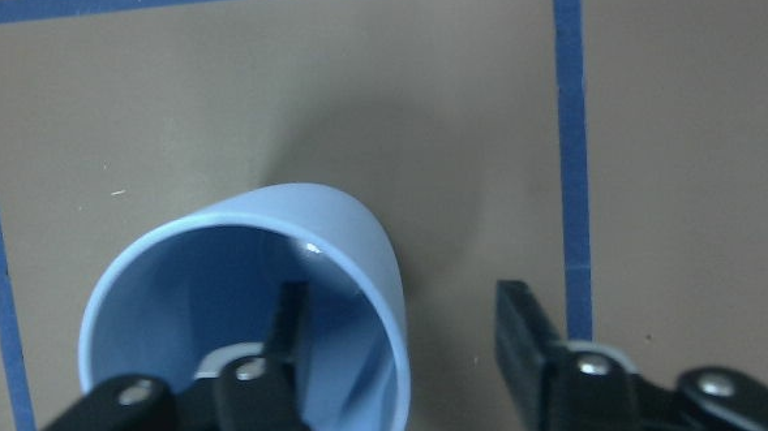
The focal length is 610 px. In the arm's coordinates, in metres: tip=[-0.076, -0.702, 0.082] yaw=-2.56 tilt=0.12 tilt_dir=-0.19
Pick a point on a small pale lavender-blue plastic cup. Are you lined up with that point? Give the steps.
Small pale lavender-blue plastic cup: pixel (189, 291)
Going straight down, the gripper lands at: (405, 316)
Offset right in the picture ≈ -0.071 m
Offset up in the picture ≈ -0.005 m (as if seen from straight overhead; perspective puts the point's pixel above the landing spot)
Picture right, in the arm's axes = (cos(yaw), sin(yaw)) = (cos(-2.56), sin(-2.56)) = (-0.836, -0.549)
Picture up, in the arm's axes = (-sin(yaw), cos(yaw)) = (0.549, -0.836)
Move = offset right × picture right + offset up × picture up = -0.071 × (-0.836, -0.549) + (-0.005) × (0.549, -0.836) = (0.057, 0.043) m
New position = tip + move = (-0.076, -0.702) + (0.057, 0.043) = (-0.019, -0.659) m
Distance to move = √(0.057² + 0.043²) = 0.071 m
Lined up (within 0.02 m)? 0.071 ≥ 0.02, so no
